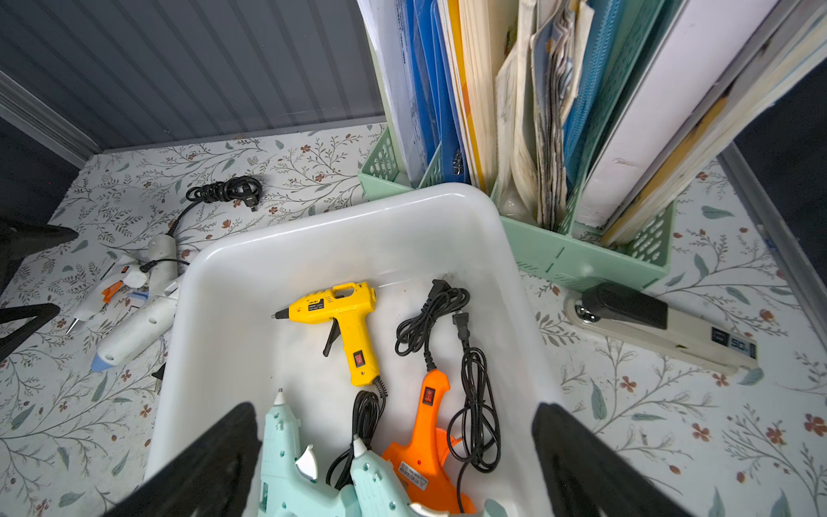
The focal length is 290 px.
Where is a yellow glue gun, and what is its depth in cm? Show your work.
Pixel: (343, 304)
Edges: (325, 346), (373, 289)
Apparent span = sqrt((373 - 325)^2 + (346 - 289)^2) = 75 px
Physical span ≈ 8.5 cm
Distance from the camera = focal length * physical span / apparent span = 290 * 8.5 / 75 = 32.9 cm
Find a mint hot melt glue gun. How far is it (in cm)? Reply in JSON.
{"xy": [294, 494], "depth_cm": 26.4}
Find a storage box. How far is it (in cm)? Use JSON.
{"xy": [239, 354], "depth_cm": 31.5}
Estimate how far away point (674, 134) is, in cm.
23.9
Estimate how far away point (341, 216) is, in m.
0.292
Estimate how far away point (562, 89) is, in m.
0.220
